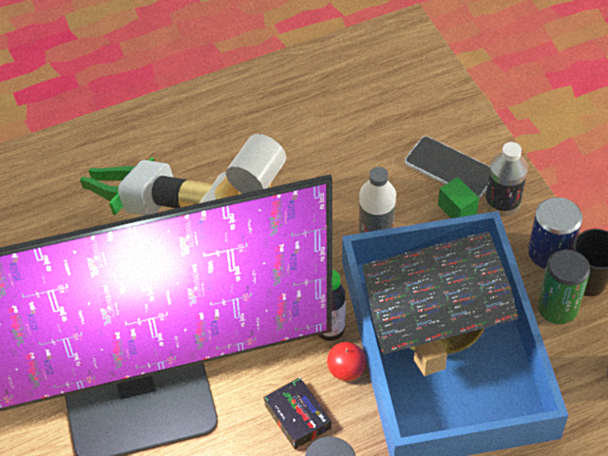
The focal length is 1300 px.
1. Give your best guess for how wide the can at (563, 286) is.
6 cm.
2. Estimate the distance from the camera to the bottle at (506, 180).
213 cm.
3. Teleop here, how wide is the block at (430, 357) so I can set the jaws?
5 cm.
